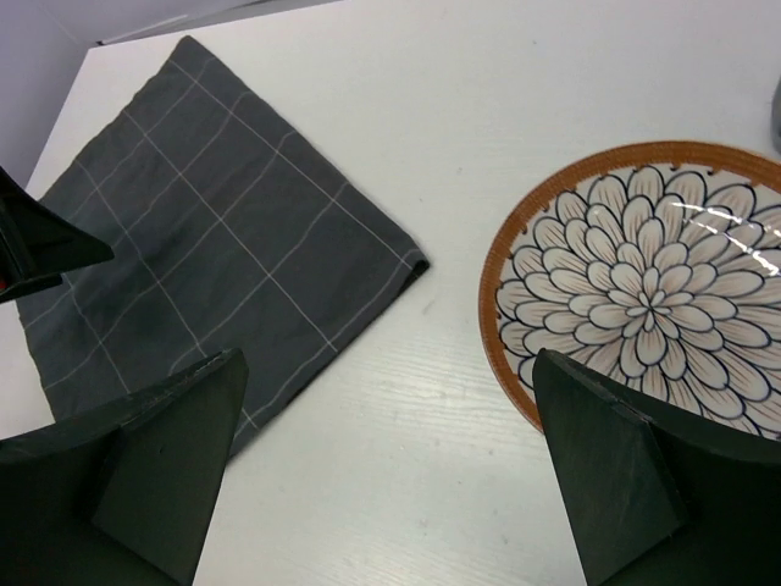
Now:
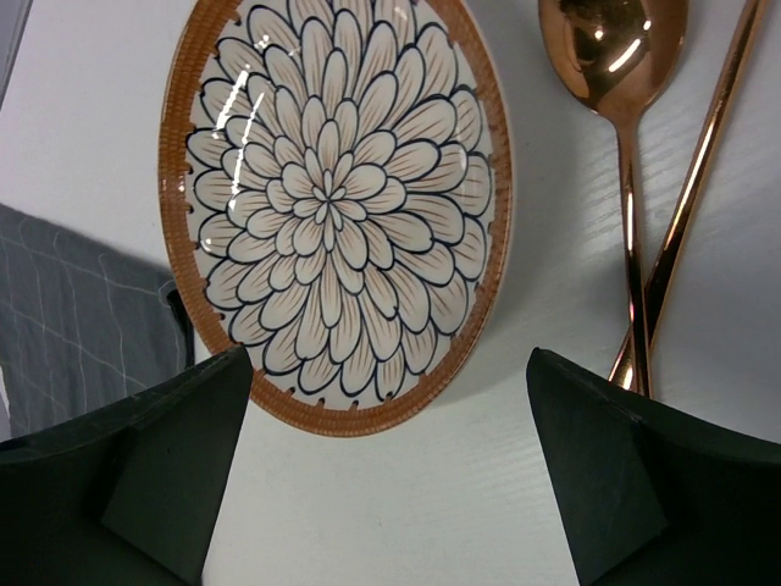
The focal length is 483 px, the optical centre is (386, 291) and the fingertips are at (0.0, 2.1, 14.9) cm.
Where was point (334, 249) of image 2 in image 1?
[631, 339]
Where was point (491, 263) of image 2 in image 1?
out of view
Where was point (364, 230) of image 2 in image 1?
[668, 344]
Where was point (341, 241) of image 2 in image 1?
[641, 338]
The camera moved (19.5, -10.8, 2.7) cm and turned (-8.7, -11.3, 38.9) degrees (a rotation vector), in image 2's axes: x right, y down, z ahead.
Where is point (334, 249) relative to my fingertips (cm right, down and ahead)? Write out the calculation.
Same point in image 1: (631, 339)
Lens distortion: small
Without the rotation = (631, 339) rotated by (8.7, 11.3, -38.9) degrees = (711, 47)
Parallax in x = 711 - 334 = 377 px
Pixels from centre = 711 - 386 = 325 px
Depth = (focal length * move right - pixels from centre * move ahead) / parallax = (483 * 19.5 - 325 * 2.7) / 377 = (9418.5 - 877.5) / 377 = 8541 / 377 = 22.7 cm
Right of the camera = (x - centre x) * depth / focal length = (334 - 386) * 22.7 / 483 = -2.4 cm
Down from the camera = (y - centre y) * depth / focal length = (249 - 291) * 22.7 / 483 = -2.0 cm
Offset = (right, down, depth) - fingertips = (-2.4, -2.0, 22.7) - (0.0, 2.1, 14.9) = (-2.4, -4.1, 7.8) cm
Would the fingertips close on that exact spot? no
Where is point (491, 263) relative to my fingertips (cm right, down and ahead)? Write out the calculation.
Same point in image 1: out of view, so can't triangulate
Depth ~ 15.0 cm
Right of the camera = (x - centre x) * depth / focal length = (491 - 386) * 15.0 / 483 = 3.3 cm
Down from the camera = (y - centre y) * depth / focal length = (263 - 291) * 15.0 / 483 = -0.9 cm
Offset = (right, down, depth) - fingertips = (3.3, -0.9, 15.0) - (0.0, 2.1, 14.9) = (3.3, -3.0, 0.1) cm
Would the fingertips close on that exact spot? no
